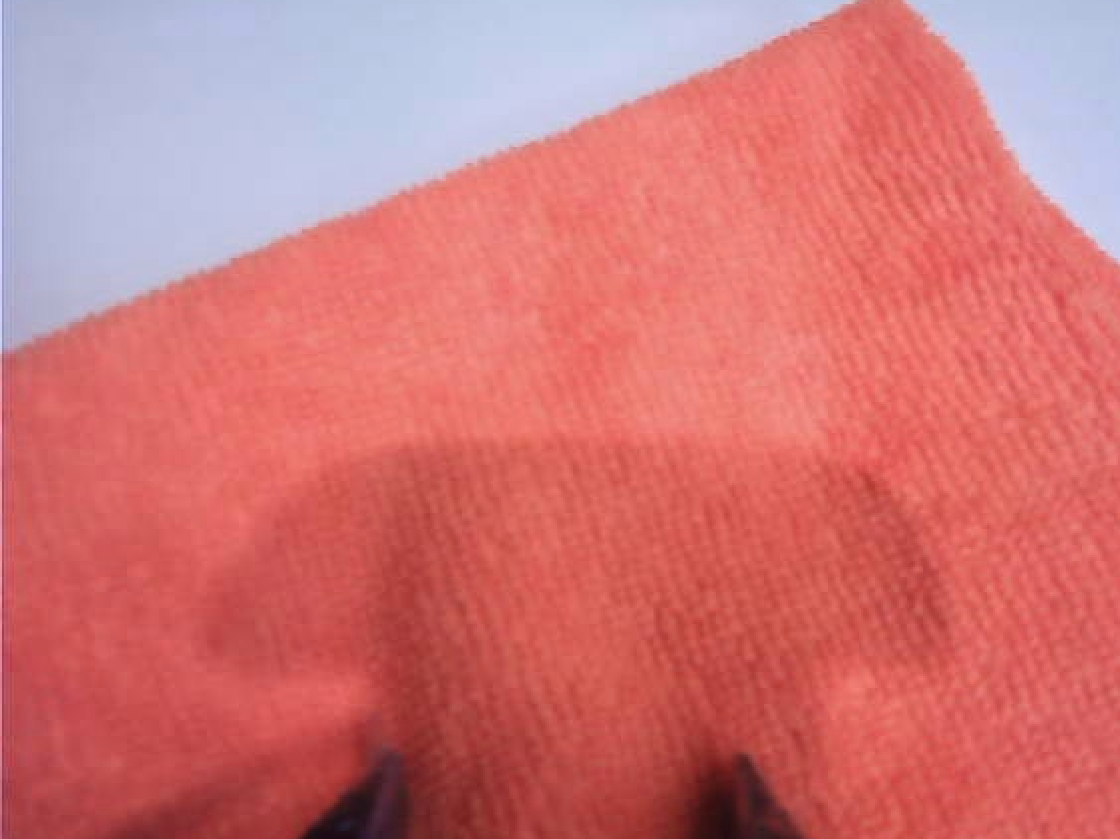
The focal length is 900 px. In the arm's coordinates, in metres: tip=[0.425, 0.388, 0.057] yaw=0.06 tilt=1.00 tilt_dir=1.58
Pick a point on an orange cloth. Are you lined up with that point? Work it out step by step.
Orange cloth: at (713, 426)
Going straight down, the gripper lands at: (563, 768)
Offset right in the image ≈ 0.017 m
Offset up in the image ≈ 0.042 m
Image right, in the arm's axes = (cos(yaw), sin(yaw)) = (cos(0.06), sin(0.06)) = (0.998, 0.060)
Image up, in the arm's axes = (-sin(yaw), cos(yaw)) = (-0.060, 0.998)
Move = offset right × image right + offset up × image up = 0.017 × (0.998, 0.060) + 0.042 × (-0.060, 0.998) = (0.014, 0.043) m
Goal = tip + move = (0.425, 0.388) + (0.014, 0.043) = (0.439, 0.431) m
Distance to move = √(0.014² + 0.043²) = 0.045 m
Lined up (within 0.02 m)? 0.045 ≥ 0.02, so no
